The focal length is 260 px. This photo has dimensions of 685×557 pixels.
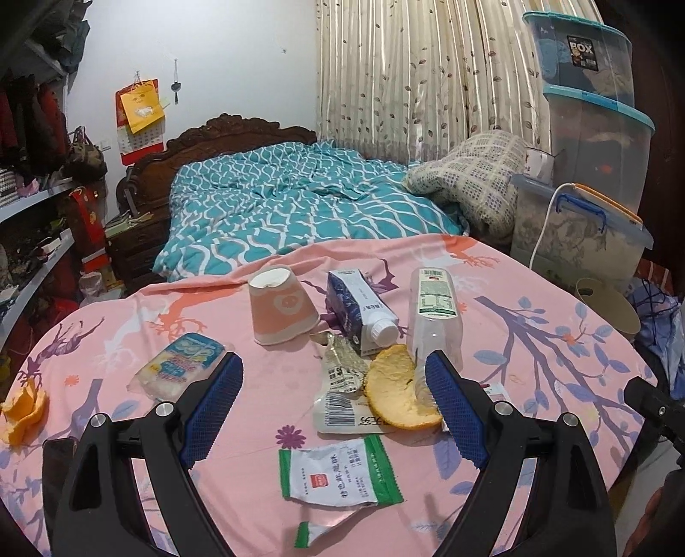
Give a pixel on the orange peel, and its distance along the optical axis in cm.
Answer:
(398, 392), 23.5 cm

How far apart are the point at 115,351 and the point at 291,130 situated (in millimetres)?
2296

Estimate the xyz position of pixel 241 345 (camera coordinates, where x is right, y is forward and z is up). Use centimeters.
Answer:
(-12.1, 31.7, -7.5)

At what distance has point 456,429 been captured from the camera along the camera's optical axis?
0.074 meters

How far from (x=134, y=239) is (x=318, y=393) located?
5.768 ft

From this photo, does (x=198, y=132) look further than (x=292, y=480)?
Yes

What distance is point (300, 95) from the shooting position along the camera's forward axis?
194.1cm

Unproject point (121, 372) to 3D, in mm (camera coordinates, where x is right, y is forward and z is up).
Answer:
(-295, 257, -118)

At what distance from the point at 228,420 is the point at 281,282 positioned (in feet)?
0.516

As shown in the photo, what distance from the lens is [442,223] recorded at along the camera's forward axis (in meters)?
0.761

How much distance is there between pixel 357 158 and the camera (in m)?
1.781

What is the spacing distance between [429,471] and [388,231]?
22.96 inches

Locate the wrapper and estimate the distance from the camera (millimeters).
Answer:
(341, 396), 224 millimeters

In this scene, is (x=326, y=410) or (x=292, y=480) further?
(x=326, y=410)

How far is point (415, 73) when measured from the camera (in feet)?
3.939

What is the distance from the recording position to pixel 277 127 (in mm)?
1948

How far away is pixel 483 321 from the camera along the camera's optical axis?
1.095 ft

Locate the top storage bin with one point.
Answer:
(579, 51)

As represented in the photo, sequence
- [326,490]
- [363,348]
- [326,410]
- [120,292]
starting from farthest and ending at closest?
[120,292], [363,348], [326,410], [326,490]

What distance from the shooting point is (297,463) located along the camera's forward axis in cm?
17.8
